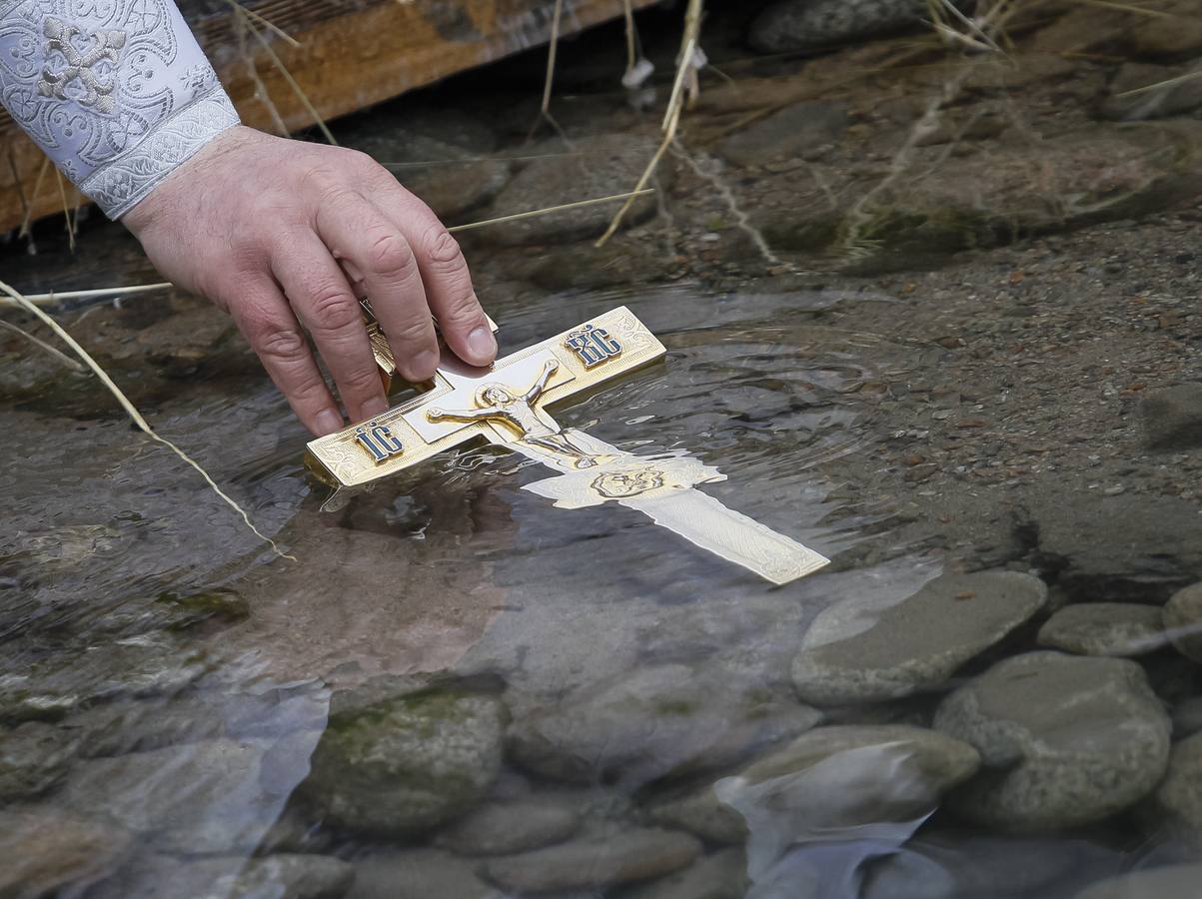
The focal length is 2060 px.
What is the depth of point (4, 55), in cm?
107.1
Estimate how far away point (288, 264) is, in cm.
98.1
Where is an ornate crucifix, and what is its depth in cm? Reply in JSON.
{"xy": [558, 448], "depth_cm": 101.1}
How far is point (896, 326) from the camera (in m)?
1.10
